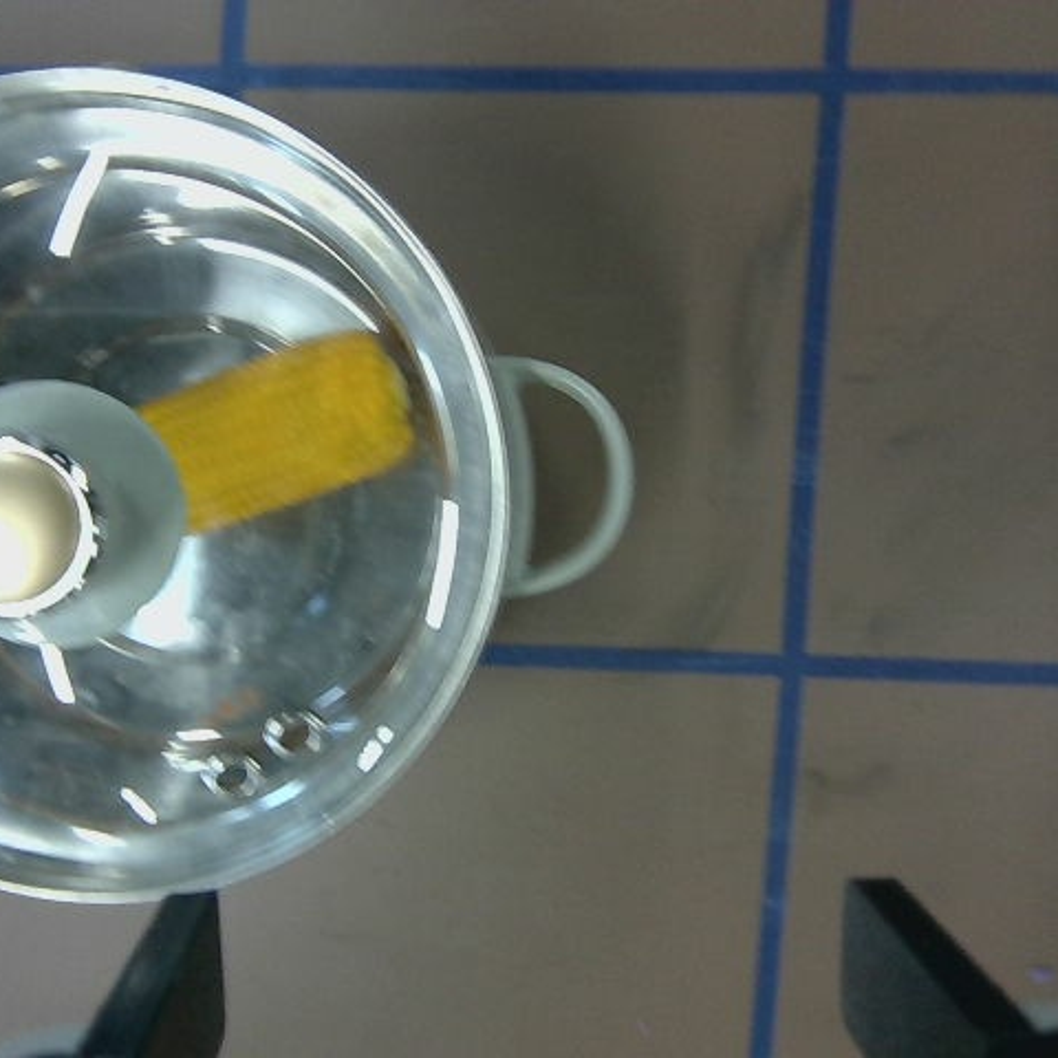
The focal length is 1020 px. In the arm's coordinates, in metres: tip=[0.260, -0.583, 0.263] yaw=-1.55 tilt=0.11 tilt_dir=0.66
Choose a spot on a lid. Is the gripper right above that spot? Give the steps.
Lid: pixel (34, 309)
Where the gripper would land: (523, 672)
Error right in the picture ≈ -0.156 m
Error up in the picture ≈ 0.131 m
Picture right, in the arm's axes = (cos(yaw), sin(yaw)) = (cos(-1.55), sin(-1.55)) = (0.021, -1.000)
Picture up, in the arm's axes = (-sin(yaw), cos(yaw)) = (1.000, 0.021)
Move = error right * picture right + error up * picture up = -0.156 * (0.021, -1.000) + 0.131 * (1.000, 0.021) = (0.128, 0.159) m
Goal = tip + move = (0.260, -0.583) + (0.128, 0.159) = (0.388, -0.424) m
Distance to move = sqrt(0.128^2 + 0.159^2) = 0.204 m
Lined up (within 0.02 m)? 0.204 >= 0.02, so no
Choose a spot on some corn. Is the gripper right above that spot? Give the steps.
Corn: pixel (298, 424)
Where the gripper would land: (523, 672)
Error right in the picture ≈ -0.070 m
Error up in the picture ≈ 0.092 m
Picture right, in the arm's axes = (cos(yaw), sin(yaw)) = (cos(-1.55), sin(-1.55)) = (0.021, -1.000)
Picture up, in the arm's axes = (-sin(yaw), cos(yaw)) = (1.000, 0.021)
Move = error right * picture right + error up * picture up = -0.070 * (0.021, -1.000) + 0.092 * (1.000, 0.021) = (0.091, 0.072) m
Goal = tip + move = (0.260, -0.583) + (0.091, 0.072) = (0.351, -0.511) m
Distance to move = sqrt(0.091^2 + 0.072^2) = 0.116 m
Lined up (within 0.02 m)? 0.116 >= 0.02, so no
